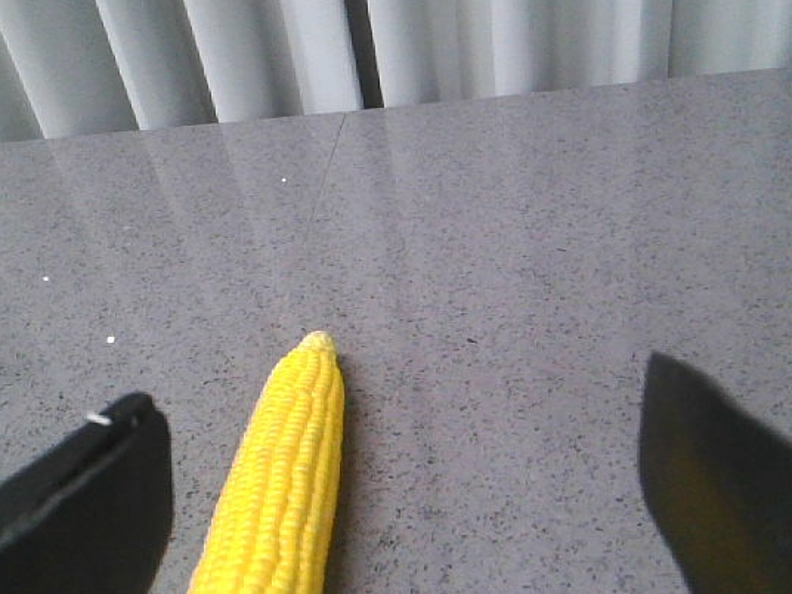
### How far does the camera sit from the corn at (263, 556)? Tell me briefly.
That's 271 mm.

### To center the gripper on the corn, go left or right? Tell me briefly.
Left, as far as I can tell.

### How far up or down in the gripper frame must the TCP shift to be aligned with the corn? Tell me briefly.
Nudge it 134 mm down.

